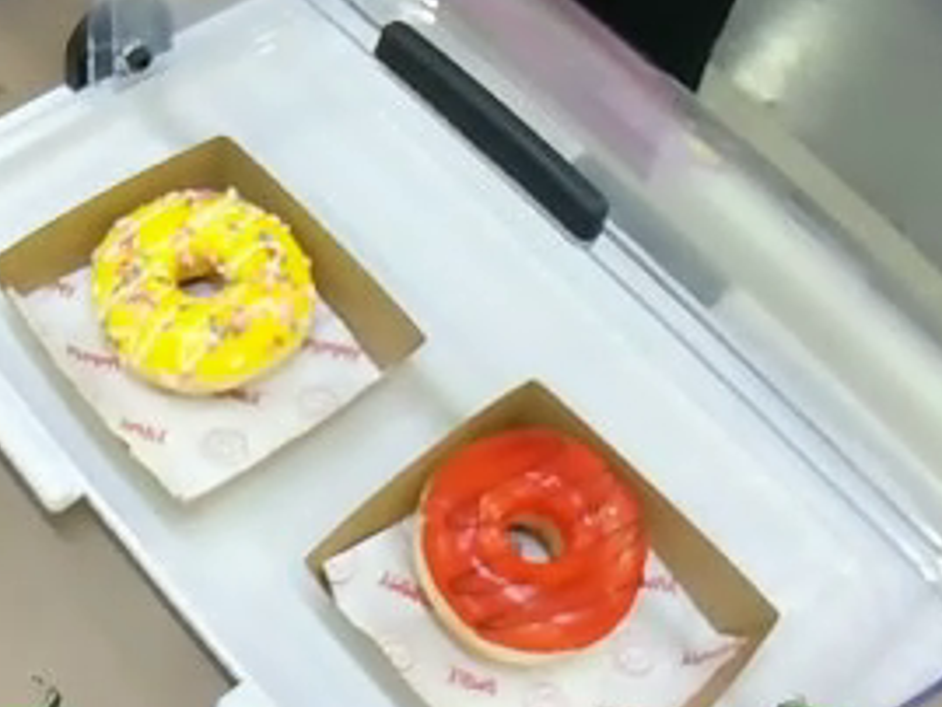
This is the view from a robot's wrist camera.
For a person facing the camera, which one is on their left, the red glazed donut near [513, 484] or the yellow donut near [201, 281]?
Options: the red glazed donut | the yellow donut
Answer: the red glazed donut
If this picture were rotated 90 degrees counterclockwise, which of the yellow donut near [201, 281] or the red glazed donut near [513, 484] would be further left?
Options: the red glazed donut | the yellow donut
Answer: the yellow donut
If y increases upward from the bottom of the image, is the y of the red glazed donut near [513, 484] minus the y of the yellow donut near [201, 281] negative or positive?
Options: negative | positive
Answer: negative
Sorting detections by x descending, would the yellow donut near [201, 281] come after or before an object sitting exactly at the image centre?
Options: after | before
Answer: after
